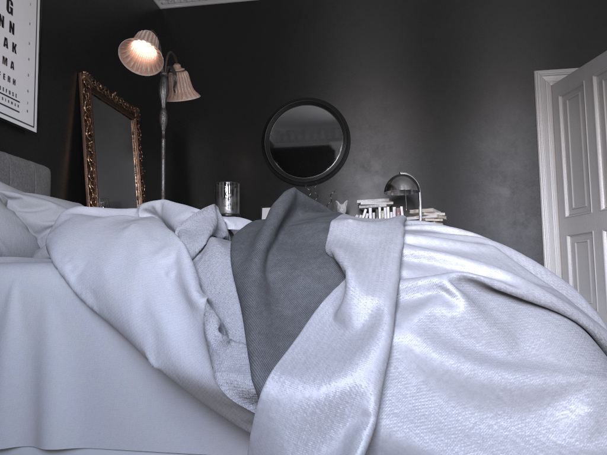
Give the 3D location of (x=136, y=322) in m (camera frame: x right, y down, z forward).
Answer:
(-0.43, 0.22, 1.36)

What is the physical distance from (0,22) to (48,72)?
568 mm

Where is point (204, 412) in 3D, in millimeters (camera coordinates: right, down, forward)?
(-276, 485, 1460)

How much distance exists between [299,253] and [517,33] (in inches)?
190

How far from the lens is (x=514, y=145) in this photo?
5.14 meters

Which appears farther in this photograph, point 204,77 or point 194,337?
point 204,77

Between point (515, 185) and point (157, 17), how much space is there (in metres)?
4.15

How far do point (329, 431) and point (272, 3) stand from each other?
541cm

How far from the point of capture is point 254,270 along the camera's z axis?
1322 mm

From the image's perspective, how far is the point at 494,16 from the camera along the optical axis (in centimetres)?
527

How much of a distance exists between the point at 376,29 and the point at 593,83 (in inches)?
84.0

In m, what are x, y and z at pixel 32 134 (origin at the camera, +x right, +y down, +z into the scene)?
(-1.84, -0.70, 3.57)

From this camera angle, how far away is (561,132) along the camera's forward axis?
4.98 meters

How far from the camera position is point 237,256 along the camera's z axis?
1.41 m

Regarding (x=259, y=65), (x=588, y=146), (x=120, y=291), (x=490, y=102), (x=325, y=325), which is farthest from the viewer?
(x=259, y=65)

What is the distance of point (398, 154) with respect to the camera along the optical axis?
5.30m

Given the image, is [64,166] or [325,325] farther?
[64,166]

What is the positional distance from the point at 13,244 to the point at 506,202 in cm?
434

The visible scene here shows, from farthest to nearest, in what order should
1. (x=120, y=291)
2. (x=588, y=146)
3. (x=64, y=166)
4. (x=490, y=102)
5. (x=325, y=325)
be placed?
(x=490, y=102)
(x=588, y=146)
(x=64, y=166)
(x=120, y=291)
(x=325, y=325)

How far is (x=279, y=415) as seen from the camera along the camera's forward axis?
108cm

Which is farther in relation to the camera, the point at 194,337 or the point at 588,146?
the point at 588,146

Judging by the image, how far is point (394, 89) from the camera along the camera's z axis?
17.6 feet

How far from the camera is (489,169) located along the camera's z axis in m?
5.16
